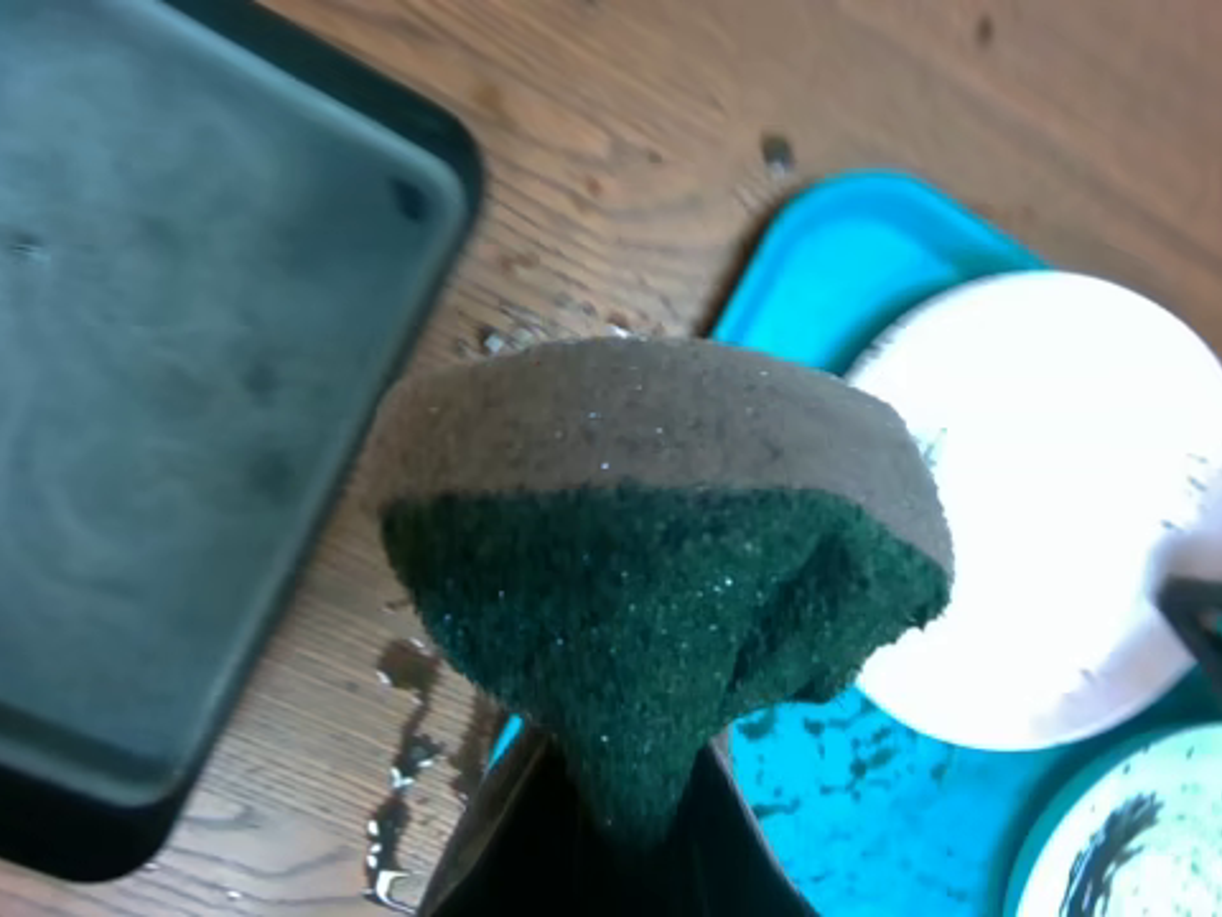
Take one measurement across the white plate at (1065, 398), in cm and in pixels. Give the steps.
True span: about 19.3 cm
Edge pixels: (1047, 273), (1063, 741)
Apparent span = sqrt((1063 - 1047)^2 + (741 - 273)^2) = 468 px
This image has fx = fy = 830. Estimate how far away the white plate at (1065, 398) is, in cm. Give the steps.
Depth = focal length * true span / apparent span = 830 * 19.3 / 468 = 34.2 cm
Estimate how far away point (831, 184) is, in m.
0.30
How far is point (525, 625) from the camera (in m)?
0.07
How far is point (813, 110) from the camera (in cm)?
31.3
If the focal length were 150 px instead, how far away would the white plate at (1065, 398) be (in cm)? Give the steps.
Depth = focal length * true span / apparent span = 150 * 19.3 / 468 = 6.2 cm
